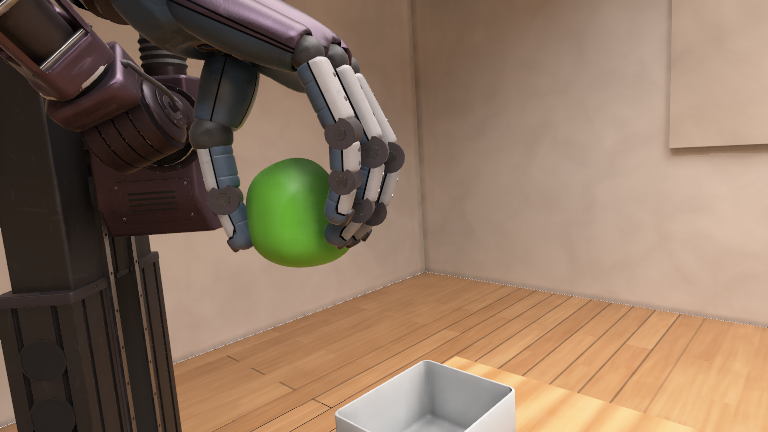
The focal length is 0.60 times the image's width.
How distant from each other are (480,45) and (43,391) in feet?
11.316

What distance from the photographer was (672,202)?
279.3 centimetres

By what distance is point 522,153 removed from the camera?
3.401 metres

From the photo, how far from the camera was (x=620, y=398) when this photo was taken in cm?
196.8

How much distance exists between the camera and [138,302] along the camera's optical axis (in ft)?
2.624

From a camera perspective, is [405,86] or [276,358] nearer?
[276,358]

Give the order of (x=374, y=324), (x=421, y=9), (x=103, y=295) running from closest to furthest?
(x=103, y=295) → (x=374, y=324) → (x=421, y=9)

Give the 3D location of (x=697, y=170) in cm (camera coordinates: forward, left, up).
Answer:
(268.5, -179.4, 26.0)

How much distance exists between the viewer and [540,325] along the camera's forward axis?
2803 millimetres

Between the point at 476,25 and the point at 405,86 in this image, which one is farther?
the point at 405,86

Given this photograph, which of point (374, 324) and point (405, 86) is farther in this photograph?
point (405, 86)

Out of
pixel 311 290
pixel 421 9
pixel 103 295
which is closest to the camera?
pixel 103 295

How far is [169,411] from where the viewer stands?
0.889m

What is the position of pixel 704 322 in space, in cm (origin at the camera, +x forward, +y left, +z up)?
(269.2, -183.9, -61.1)

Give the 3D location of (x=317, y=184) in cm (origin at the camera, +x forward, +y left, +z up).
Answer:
(20.1, 2.8, 1.3)

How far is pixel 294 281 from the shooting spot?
10.374 feet

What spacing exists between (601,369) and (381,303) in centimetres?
157.7

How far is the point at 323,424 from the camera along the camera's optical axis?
191.8 centimetres

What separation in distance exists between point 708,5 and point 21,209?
3119 mm

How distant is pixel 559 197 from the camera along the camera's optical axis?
3260 mm

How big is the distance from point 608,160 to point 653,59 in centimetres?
63.3

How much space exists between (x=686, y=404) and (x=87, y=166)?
2211mm

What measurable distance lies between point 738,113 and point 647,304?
48.12 inches
